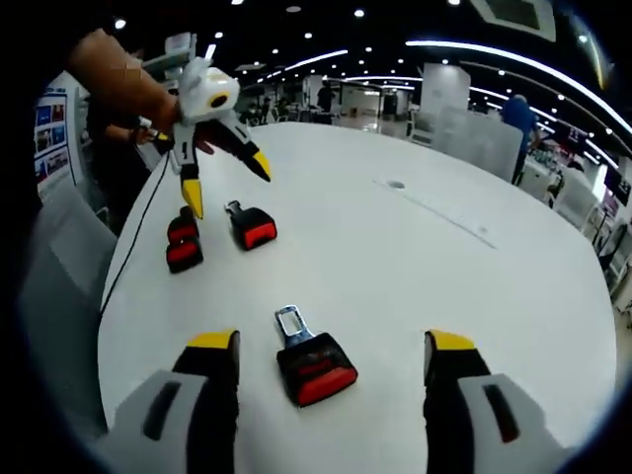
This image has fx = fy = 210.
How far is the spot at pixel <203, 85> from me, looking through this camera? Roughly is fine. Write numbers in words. sixteen centimetres
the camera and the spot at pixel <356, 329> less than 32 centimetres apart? yep
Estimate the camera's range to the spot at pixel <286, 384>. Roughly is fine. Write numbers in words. twelve centimetres
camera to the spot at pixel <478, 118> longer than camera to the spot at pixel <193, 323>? yep
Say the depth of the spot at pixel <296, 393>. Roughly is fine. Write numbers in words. eleven centimetres
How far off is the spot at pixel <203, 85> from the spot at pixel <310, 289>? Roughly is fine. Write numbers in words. twenty-seven centimetres
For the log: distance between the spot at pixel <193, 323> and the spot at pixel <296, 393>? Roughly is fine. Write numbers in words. thirteen centimetres
